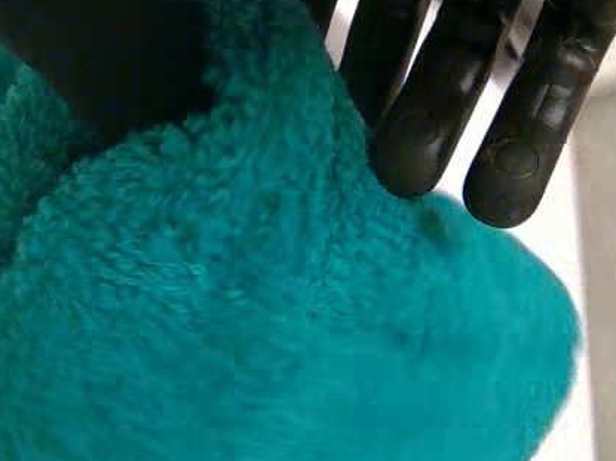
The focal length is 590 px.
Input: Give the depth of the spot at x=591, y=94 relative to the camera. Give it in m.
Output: 0.859 m.
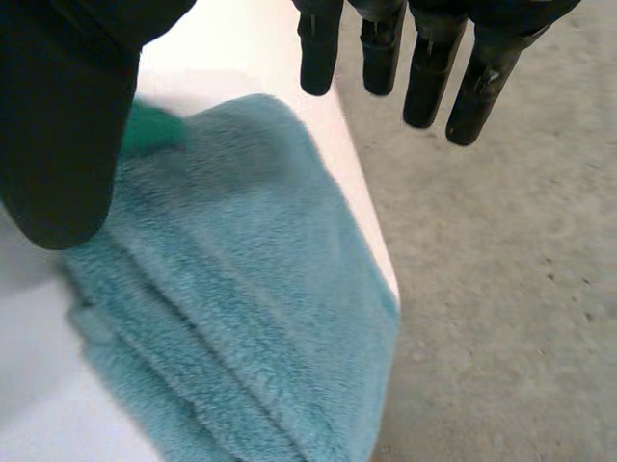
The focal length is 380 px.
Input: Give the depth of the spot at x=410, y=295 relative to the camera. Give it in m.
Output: 0.606 m.
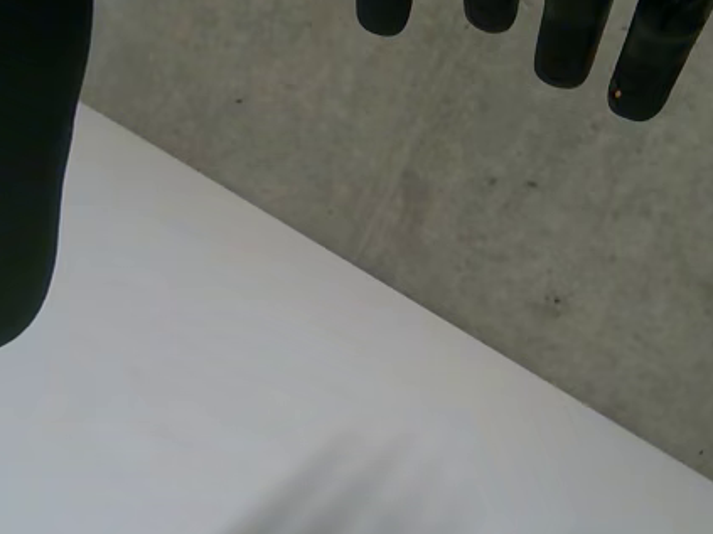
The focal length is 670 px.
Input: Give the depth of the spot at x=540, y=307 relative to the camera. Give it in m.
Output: 0.671 m.
